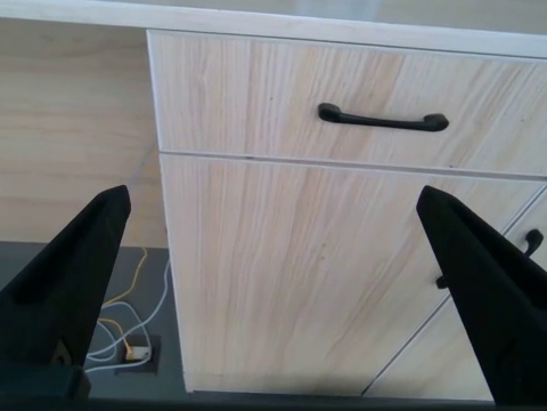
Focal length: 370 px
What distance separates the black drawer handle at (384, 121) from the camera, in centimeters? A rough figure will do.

About 34cm

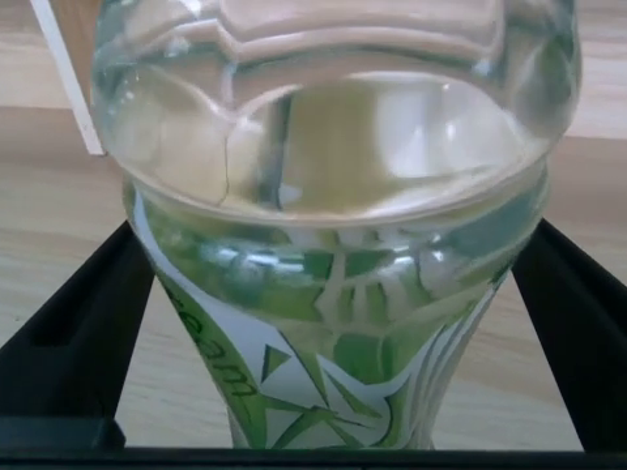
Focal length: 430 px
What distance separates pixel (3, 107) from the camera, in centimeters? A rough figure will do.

About 46cm

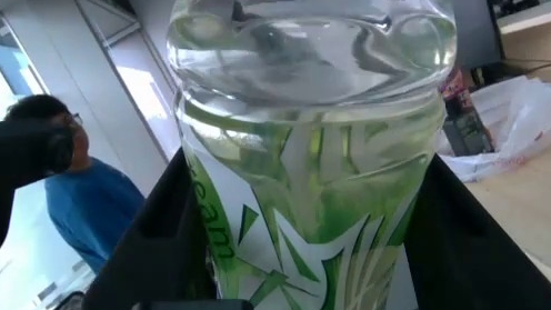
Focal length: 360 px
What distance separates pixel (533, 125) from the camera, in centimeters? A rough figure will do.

About 60cm

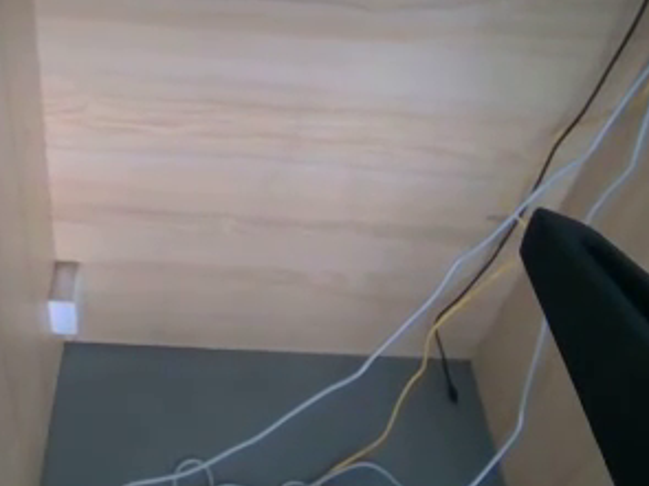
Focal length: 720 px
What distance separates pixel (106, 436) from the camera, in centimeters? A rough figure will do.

About 119cm

